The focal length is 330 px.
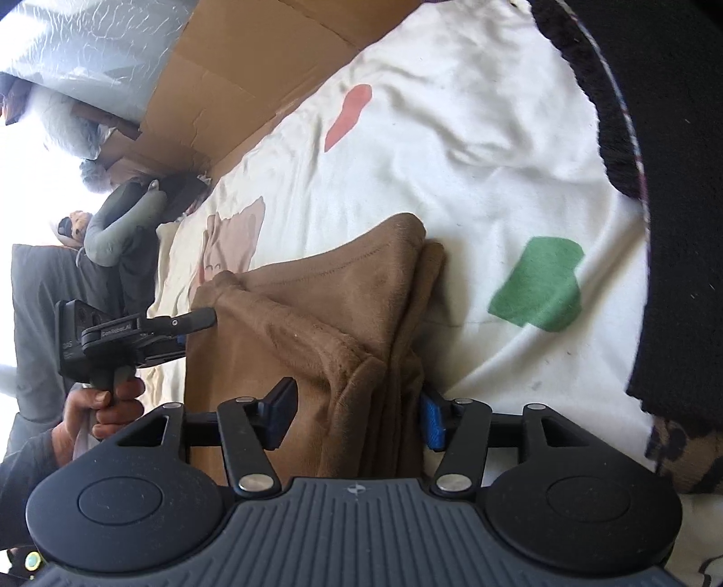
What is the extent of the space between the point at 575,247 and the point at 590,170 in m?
0.038

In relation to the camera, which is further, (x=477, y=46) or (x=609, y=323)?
(x=477, y=46)

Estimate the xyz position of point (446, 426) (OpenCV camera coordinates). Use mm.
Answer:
(25, 34, 89)

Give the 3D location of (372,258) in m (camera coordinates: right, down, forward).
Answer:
(0.006, -0.020, 0.142)

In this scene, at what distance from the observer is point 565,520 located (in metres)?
0.041

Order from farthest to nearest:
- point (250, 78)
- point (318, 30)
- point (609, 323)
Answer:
1. point (250, 78)
2. point (318, 30)
3. point (609, 323)

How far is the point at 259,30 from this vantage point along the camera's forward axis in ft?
1.007

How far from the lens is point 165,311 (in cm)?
54.1

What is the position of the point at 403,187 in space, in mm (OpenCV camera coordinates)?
(27, -72, 194)

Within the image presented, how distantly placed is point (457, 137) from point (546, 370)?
135mm

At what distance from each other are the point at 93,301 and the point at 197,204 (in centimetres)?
39.8

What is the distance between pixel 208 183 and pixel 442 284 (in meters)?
0.702

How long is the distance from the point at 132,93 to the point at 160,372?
0.571m

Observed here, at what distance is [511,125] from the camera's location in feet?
0.477

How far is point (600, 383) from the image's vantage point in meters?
0.091

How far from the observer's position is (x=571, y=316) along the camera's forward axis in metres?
0.104

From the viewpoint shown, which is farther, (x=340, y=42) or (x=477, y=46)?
(x=340, y=42)

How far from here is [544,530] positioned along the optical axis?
0.040 m

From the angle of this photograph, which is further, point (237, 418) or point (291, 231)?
point (291, 231)

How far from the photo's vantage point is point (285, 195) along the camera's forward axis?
0.312 m

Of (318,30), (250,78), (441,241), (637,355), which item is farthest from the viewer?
(250,78)

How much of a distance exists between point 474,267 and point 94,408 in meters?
0.350

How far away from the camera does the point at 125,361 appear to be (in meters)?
0.260
